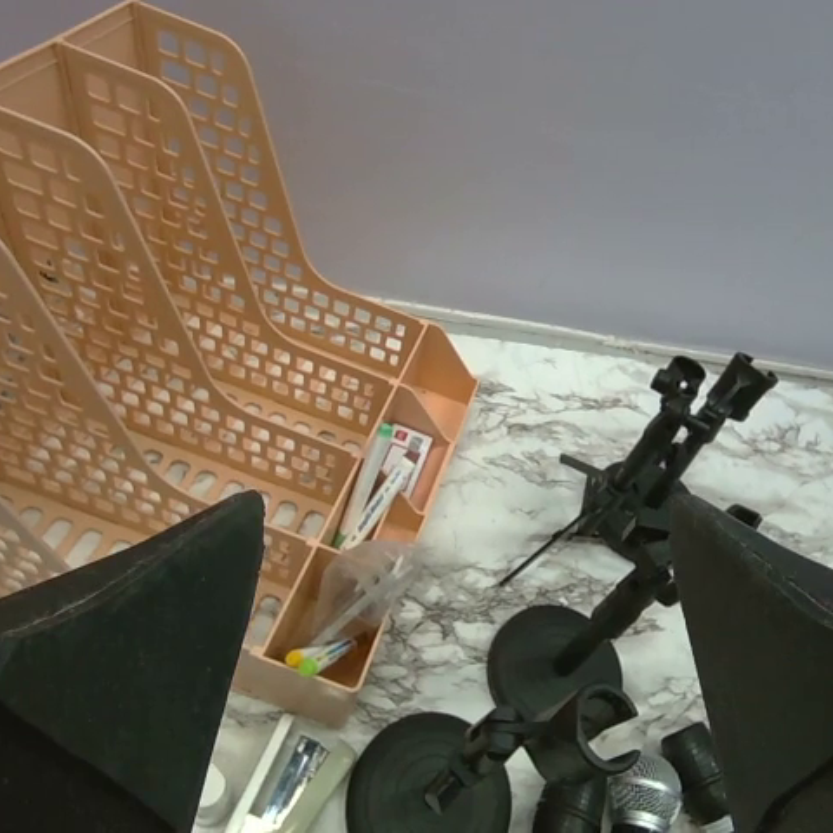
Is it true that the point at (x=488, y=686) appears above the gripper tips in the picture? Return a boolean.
False
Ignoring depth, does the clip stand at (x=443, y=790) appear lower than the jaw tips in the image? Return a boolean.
True
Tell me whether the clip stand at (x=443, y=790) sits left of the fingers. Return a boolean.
True
